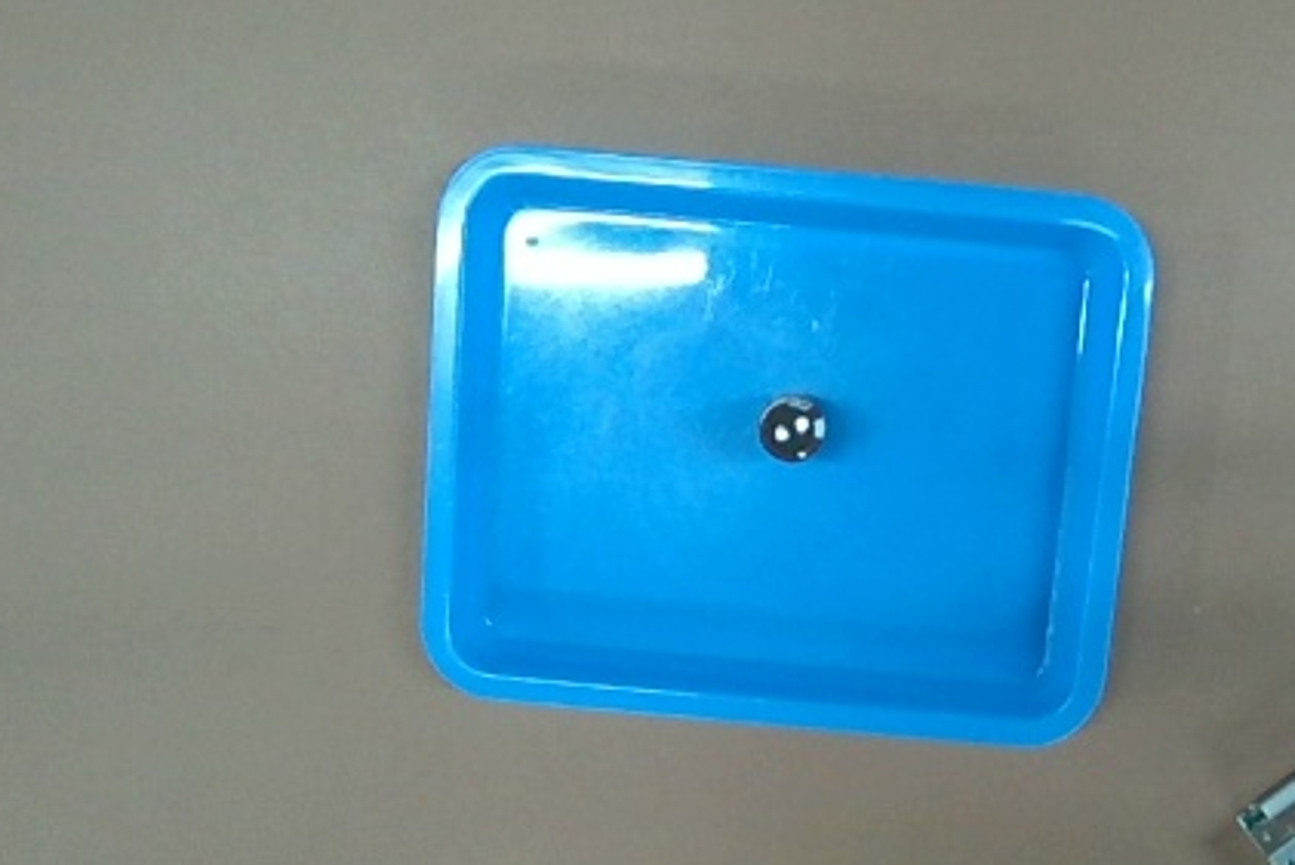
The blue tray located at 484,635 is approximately 334 millimeters in width.
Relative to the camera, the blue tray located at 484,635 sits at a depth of 599 millimeters.
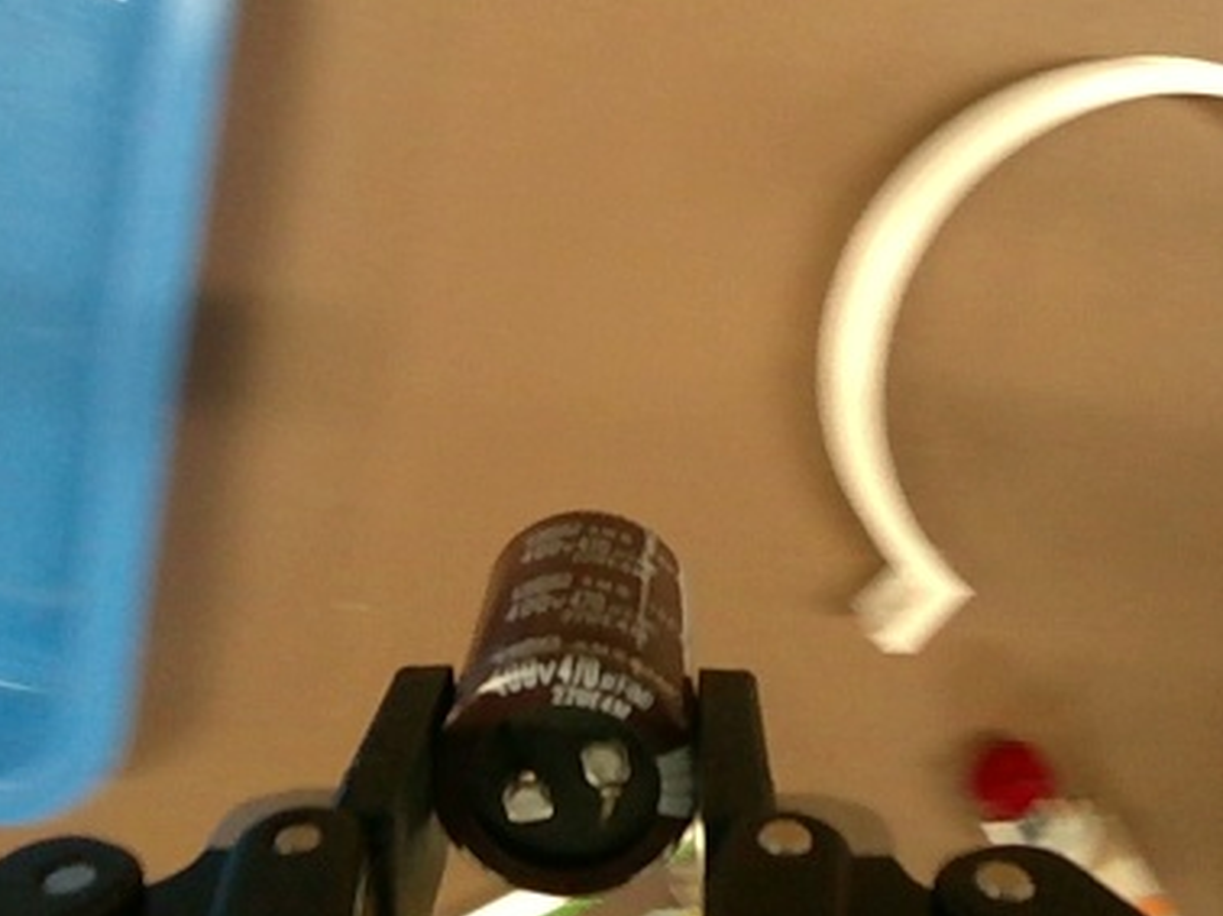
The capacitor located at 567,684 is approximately 27 millimeters in width.
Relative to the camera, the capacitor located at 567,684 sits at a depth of 139 millimeters.
